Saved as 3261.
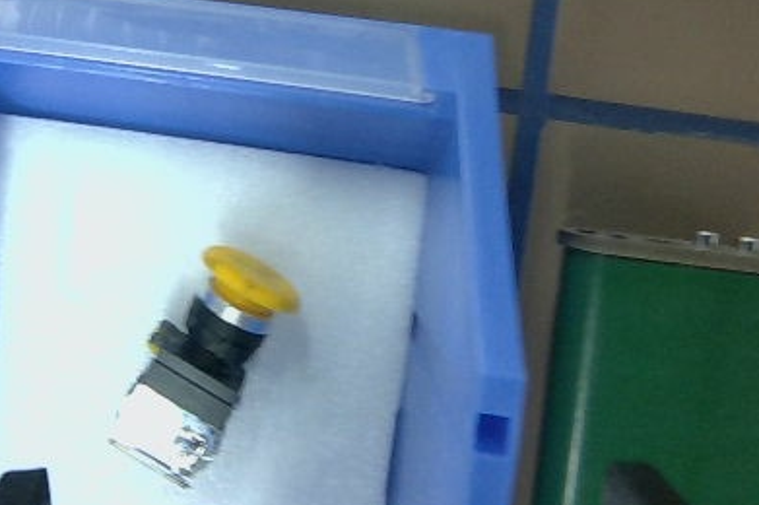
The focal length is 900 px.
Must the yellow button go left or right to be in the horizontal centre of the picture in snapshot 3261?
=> Right
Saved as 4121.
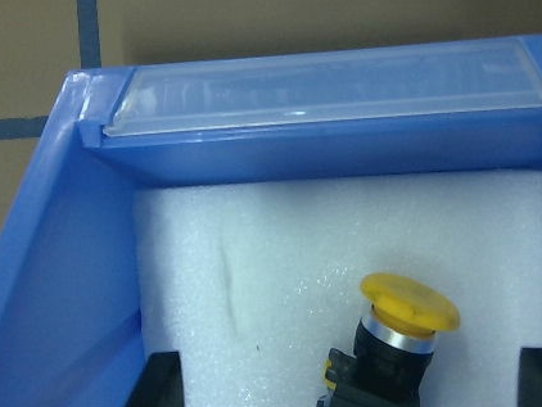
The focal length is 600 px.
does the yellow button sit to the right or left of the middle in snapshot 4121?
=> Right
